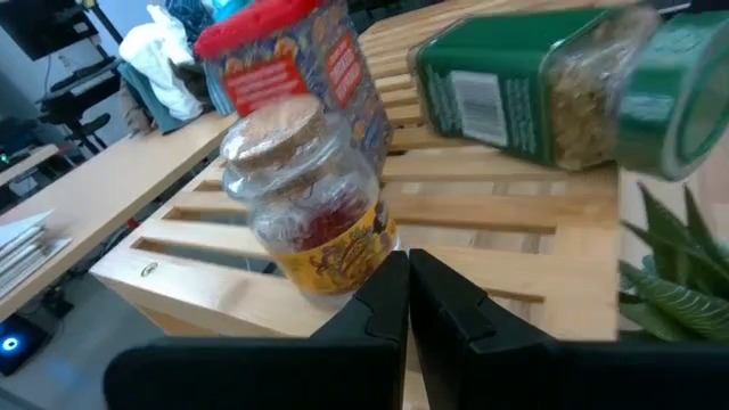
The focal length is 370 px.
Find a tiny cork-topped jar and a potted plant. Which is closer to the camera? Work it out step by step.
Tiny cork-topped jar: at (300, 174), depth: about 9.6 cm
Potted plant: at (674, 290), depth: about 15.5 cm
Compare the depths: 9.6 < 15.5
Closer to the camera: tiny cork-topped jar
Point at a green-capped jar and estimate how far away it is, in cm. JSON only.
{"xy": [581, 87], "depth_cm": 11.0}
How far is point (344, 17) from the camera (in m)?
0.168
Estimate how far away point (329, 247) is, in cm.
10.6
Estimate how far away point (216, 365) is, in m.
0.035
